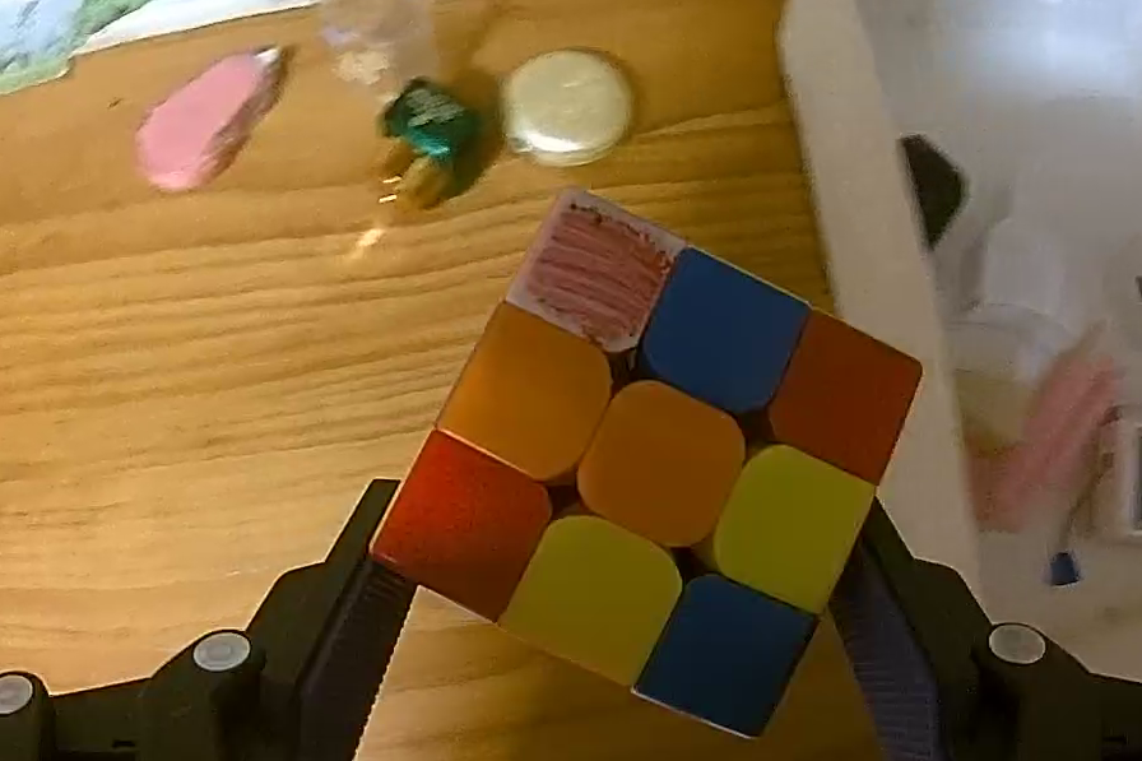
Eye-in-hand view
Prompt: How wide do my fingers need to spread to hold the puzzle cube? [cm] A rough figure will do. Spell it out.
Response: five centimetres

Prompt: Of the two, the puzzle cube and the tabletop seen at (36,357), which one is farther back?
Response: the tabletop

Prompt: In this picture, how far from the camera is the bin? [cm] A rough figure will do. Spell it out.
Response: thirty-seven centimetres

